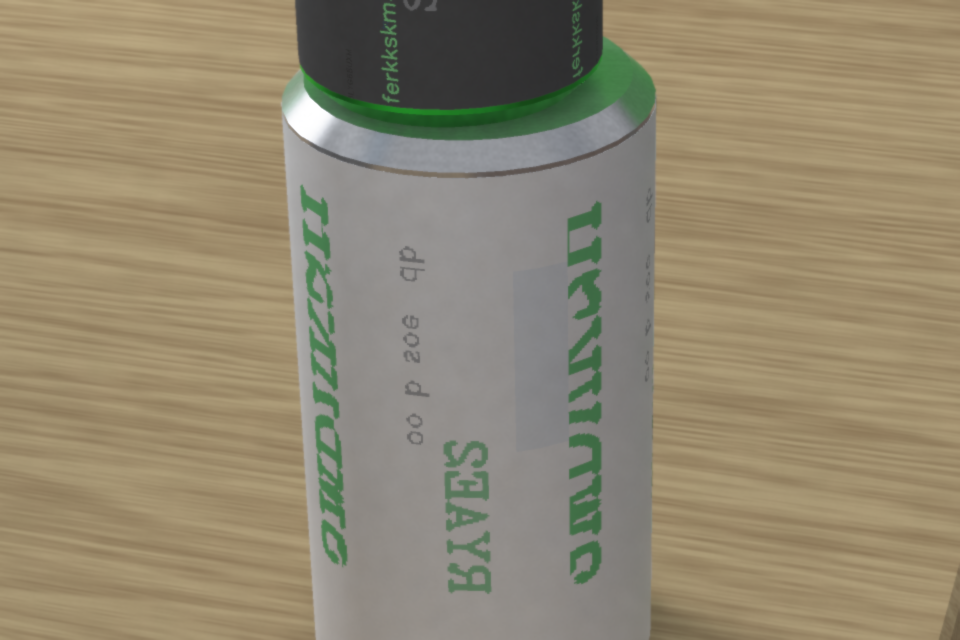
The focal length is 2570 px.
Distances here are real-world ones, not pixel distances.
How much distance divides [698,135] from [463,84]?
305 millimetres

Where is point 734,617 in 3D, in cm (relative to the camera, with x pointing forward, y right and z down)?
(51.6, 5.1, 6.0)

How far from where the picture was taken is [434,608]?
0.468m

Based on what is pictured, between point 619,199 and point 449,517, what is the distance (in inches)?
2.56

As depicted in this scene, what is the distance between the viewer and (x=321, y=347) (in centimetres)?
45.7

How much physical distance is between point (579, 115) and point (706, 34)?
0.360 metres

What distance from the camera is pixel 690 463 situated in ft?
1.863

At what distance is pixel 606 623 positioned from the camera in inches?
18.88

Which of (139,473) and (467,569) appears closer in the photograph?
(467,569)

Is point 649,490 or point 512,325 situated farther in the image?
point 649,490

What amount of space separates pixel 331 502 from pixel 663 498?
10.7cm

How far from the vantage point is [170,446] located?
57.9 cm

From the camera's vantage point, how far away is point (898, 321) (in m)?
0.623

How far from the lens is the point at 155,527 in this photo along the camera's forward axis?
550mm

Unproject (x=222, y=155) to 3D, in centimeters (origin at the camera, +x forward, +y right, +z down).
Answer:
(71.7, -7.2, -4.6)

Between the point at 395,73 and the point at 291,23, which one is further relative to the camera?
the point at 291,23

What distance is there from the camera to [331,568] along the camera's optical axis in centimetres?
48.0
